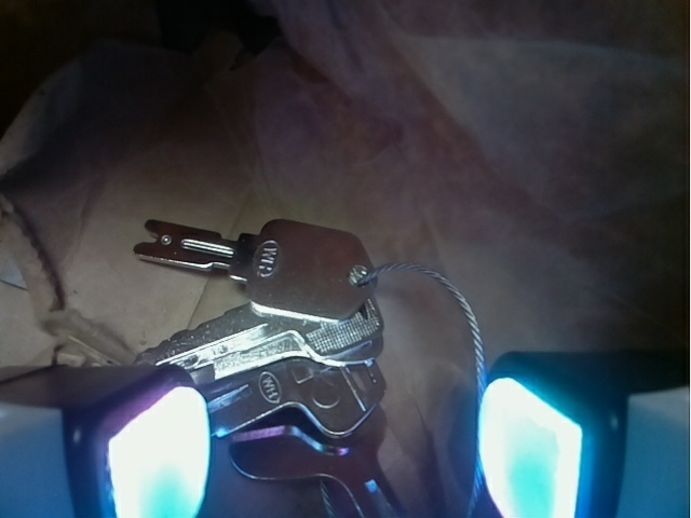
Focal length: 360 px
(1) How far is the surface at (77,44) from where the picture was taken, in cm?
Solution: 8.0
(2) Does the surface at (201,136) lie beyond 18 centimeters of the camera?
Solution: no
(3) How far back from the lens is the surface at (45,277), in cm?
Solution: 6.6
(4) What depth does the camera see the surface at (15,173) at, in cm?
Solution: 6.1
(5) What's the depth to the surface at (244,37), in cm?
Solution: 8.4
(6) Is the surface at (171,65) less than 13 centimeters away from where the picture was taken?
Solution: yes
